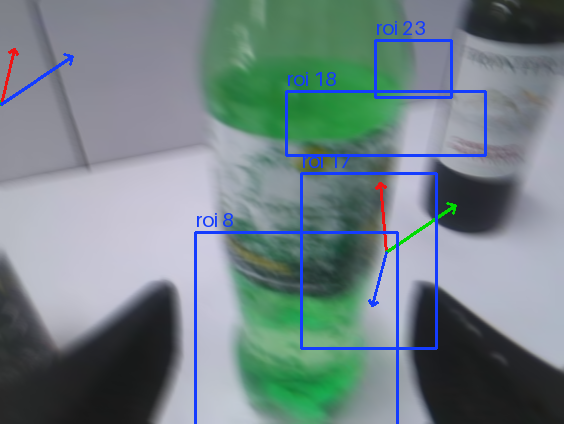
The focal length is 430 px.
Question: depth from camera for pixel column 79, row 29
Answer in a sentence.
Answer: Pixel column 79, row 29 appears at a camera distance of 32.6 centimetres.

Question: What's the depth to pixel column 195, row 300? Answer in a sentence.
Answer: The depth of pixel column 195, row 300 is 27.6 centimetres.

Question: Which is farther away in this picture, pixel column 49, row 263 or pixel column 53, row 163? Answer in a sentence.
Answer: Of the pair pixel column 49, row 263 and pixel column 53, row 163, the one farther out is pixel column 53, row 163.

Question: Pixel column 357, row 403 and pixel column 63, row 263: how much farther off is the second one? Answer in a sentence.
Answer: The camera's distance to pixel column 63, row 263 is greater than its distance to pixel column 357, row 403 by 8.4 centimetres.

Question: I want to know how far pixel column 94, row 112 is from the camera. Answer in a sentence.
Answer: Seen from the camera, pixel column 94, row 112 lies at a depth of 36.9 centimetres.

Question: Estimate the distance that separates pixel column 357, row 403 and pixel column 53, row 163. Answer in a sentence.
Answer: The estimated distance from pixel column 53, row 163 to pixel column 357, row 403 is 32.0 centimetres.

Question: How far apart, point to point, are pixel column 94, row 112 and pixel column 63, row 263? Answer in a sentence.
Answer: The distance separating pixel column 94, row 112 and pixel column 63, row 263 is roughly 13.8 centimetres.

